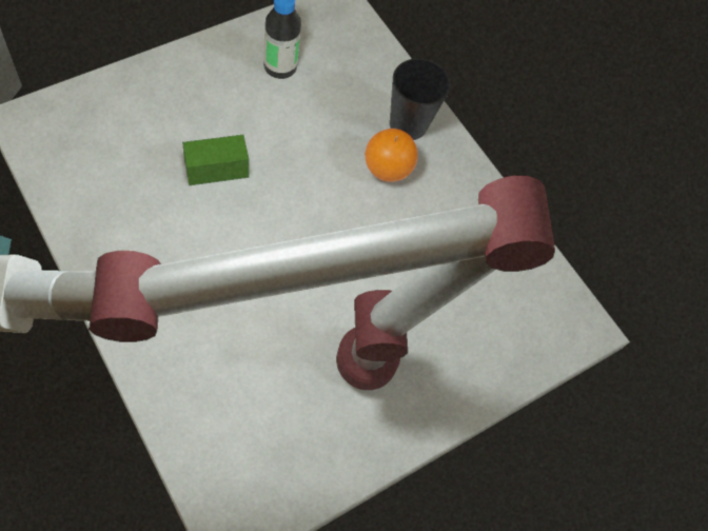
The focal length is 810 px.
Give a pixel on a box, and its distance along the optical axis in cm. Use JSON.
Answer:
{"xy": [216, 159], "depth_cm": 111.7}

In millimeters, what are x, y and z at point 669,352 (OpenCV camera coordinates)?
(845, 233, 2200)

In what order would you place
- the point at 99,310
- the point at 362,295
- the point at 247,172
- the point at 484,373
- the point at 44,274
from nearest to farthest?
the point at 99,310
the point at 44,274
the point at 362,295
the point at 484,373
the point at 247,172

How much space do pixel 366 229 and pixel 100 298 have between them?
0.25 metres

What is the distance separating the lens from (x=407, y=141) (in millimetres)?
1149

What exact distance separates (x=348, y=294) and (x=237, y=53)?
1.465ft

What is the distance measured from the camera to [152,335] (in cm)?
74.1

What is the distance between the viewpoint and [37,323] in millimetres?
2010

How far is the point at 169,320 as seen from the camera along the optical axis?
1.05 metres

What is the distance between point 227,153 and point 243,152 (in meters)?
0.02

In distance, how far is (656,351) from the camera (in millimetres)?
2196

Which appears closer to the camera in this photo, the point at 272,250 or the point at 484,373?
the point at 272,250

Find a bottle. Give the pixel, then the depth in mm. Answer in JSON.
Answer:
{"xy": [281, 40], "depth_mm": 1180}

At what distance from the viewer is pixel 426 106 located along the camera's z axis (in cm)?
114.3

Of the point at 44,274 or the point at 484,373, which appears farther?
the point at 484,373

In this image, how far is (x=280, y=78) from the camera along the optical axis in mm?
1256

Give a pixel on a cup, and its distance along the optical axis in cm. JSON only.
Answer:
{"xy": [419, 89], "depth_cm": 121.9}

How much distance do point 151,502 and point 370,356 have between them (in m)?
1.12

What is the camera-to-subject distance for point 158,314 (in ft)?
2.40

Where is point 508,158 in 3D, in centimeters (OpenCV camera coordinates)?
(45.9, -31.9, 242.4)
